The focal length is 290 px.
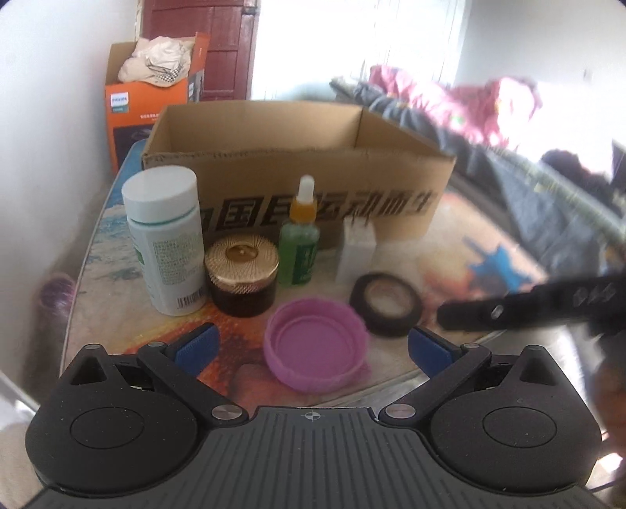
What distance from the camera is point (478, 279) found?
30.0cm

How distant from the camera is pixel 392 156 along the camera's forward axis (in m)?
0.243

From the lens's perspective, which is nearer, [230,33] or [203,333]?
[203,333]

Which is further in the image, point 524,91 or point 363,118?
point 524,91

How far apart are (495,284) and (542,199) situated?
0.260 metres

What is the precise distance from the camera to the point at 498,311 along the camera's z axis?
0.131m

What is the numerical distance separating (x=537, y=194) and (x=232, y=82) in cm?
191.9

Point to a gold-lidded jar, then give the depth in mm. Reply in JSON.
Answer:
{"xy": [243, 274], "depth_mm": 197}

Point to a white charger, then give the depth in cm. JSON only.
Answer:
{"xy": [356, 251], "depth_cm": 24.0}

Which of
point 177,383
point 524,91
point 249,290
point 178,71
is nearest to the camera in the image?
point 177,383

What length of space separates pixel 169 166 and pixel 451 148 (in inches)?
24.32

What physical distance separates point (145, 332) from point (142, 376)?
0.142 m

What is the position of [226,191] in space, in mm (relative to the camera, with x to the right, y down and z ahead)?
(-67, -51, 211)

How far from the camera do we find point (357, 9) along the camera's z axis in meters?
1.491

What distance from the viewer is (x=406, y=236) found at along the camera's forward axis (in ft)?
1.085

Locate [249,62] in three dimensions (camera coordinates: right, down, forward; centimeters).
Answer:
(-43.8, -131.0, 160.9)

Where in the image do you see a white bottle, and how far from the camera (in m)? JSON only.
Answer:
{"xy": [164, 239], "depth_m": 0.162}

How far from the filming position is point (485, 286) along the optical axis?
0.294 meters

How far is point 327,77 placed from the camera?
1820 millimetres

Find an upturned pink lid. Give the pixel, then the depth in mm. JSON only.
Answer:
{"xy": [317, 349], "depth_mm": 198}

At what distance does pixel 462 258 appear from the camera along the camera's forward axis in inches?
12.88

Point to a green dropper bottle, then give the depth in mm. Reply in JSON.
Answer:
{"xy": [299, 239], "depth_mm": 221}

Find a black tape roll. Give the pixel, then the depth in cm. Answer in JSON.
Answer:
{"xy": [385, 305], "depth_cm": 23.7}
